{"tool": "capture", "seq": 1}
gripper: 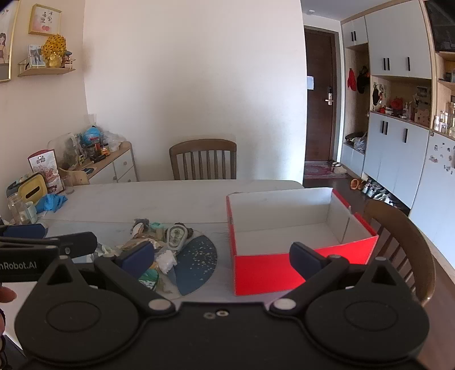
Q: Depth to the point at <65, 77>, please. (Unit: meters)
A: 0.98 metres
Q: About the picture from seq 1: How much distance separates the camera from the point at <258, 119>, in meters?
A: 1.38 metres
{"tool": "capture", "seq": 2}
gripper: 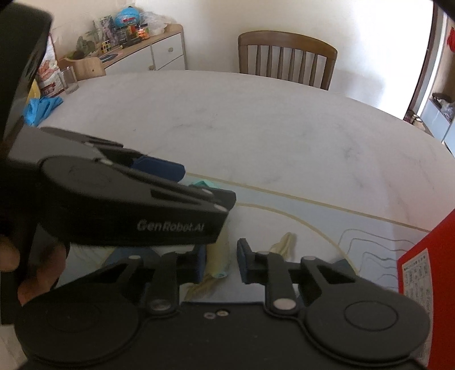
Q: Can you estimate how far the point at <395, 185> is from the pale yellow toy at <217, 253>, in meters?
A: 0.24 metres
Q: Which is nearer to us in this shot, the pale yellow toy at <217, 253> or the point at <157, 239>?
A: the point at <157, 239>
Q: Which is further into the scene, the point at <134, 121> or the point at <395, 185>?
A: the point at <134, 121>
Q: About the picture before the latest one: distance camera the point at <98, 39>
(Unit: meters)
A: 0.92 metres
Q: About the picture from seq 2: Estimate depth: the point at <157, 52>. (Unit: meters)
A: 0.73 metres
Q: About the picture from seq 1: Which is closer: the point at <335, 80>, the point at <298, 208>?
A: the point at <298, 208>
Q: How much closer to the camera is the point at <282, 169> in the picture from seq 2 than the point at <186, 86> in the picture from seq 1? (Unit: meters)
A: 0.98 metres
